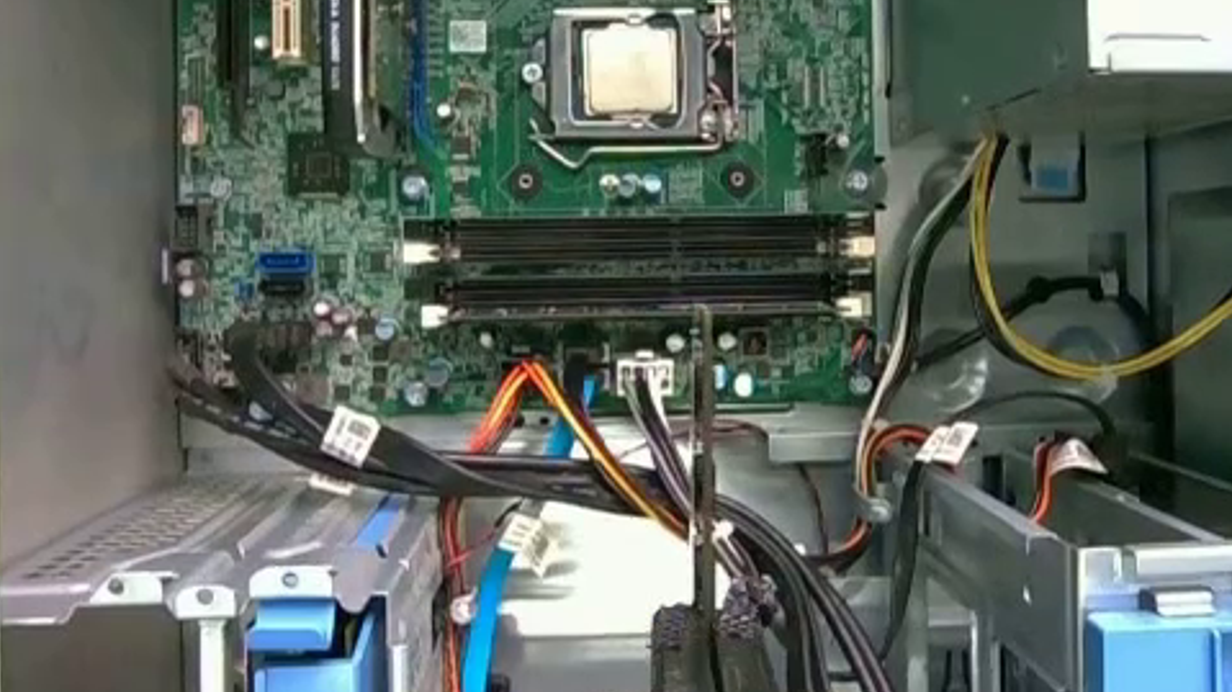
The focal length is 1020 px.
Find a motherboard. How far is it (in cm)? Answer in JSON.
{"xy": [528, 37], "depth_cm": 35.9}
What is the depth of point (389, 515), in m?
0.286
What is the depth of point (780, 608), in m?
0.298
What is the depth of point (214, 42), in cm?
35.0
